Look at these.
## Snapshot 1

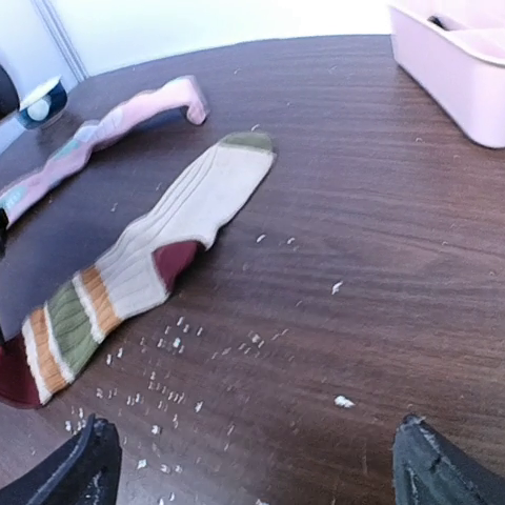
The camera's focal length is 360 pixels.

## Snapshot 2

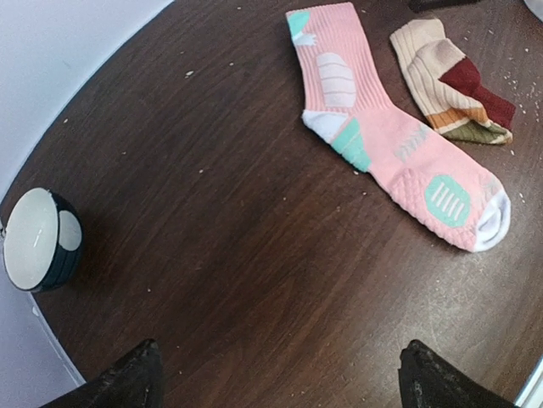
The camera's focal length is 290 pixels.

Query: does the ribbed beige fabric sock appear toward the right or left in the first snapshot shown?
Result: left
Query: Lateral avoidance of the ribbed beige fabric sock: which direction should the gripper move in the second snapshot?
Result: left
